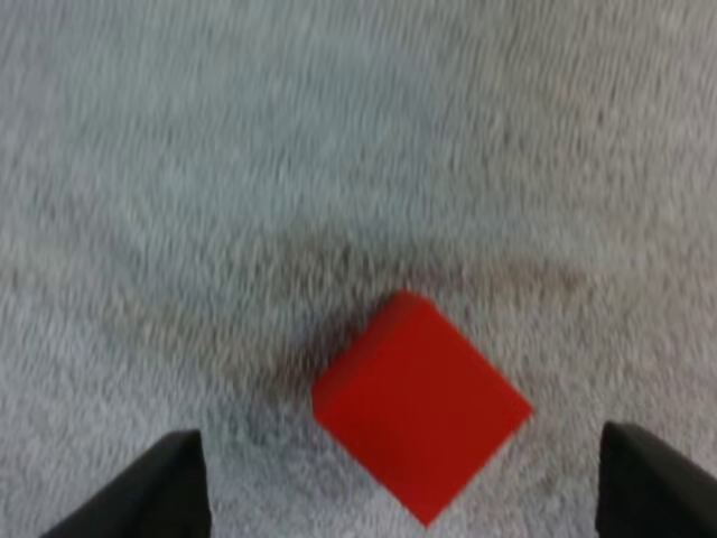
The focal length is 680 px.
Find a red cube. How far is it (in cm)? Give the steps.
Position in the image: (411, 400)
Edges: (353, 343), (481, 466)
Size in pixels = √((481 - 353)² + (466 - 343)²) = 178 px
Actual size ≈ 4.6 cm
Distance from the camera = focal length · actual size / size in pixels = 680 · 4.6 / 178 = 17.6 cm
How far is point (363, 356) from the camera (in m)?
0.17
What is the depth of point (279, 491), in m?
0.20
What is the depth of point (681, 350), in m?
0.20
